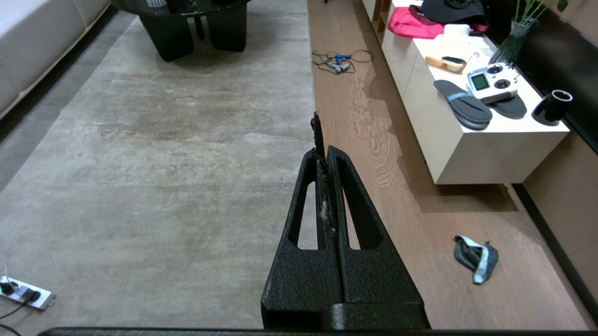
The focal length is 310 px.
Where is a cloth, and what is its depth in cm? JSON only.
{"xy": [476, 258], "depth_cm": 112.0}
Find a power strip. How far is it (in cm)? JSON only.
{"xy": [23, 291], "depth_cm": 103.4}
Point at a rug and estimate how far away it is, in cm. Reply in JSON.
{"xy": [164, 154], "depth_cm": 148.6}
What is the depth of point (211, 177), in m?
1.40
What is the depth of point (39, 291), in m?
1.04
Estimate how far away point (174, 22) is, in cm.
185.8
